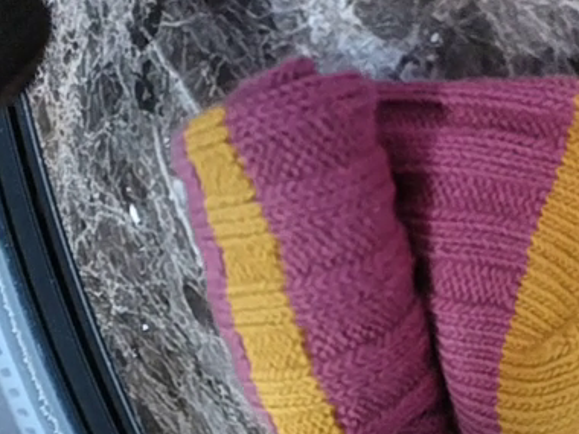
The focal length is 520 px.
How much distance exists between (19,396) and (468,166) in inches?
9.58

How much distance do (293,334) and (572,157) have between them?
0.140ft

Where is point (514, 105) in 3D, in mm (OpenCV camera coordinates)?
(29, -15, 63)

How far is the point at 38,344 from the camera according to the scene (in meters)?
0.197

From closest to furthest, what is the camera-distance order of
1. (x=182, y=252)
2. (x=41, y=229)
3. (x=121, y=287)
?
(x=182, y=252)
(x=121, y=287)
(x=41, y=229)

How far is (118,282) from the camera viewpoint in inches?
5.91

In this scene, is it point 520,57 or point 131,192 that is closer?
point 520,57

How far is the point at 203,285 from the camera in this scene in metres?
0.127

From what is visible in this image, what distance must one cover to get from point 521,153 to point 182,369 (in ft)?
0.364

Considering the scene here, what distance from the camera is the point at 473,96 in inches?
2.62

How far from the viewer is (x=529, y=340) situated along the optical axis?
0.208ft

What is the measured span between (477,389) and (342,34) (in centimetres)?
6.5

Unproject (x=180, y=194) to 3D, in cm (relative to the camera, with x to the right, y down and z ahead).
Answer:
(-2.6, -0.6, 12.5)

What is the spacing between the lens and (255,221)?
0.065 m

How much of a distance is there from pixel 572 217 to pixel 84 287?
0.489 ft

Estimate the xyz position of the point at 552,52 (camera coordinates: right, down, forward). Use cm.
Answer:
(4.0, -2.6, 7.1)

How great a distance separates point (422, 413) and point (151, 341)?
0.314 feet

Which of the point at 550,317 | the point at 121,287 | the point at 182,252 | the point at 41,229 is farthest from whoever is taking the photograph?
the point at 41,229

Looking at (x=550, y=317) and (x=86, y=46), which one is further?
(x=86, y=46)

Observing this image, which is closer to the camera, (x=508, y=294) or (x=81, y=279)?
(x=508, y=294)

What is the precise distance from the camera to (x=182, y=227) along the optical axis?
127 mm

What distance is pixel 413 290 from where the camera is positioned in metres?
0.071

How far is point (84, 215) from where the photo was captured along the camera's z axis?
0.154 m
